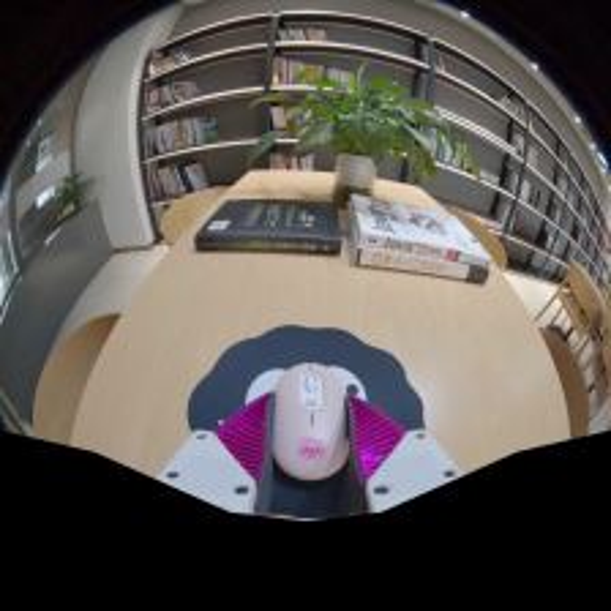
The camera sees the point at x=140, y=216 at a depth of 1.63 m.
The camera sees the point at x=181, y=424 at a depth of 0.18 m.
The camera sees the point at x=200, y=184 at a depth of 1.69 m.
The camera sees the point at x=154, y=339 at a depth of 0.24 m.
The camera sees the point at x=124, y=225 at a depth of 1.66 m.
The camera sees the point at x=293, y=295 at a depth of 0.31 m.
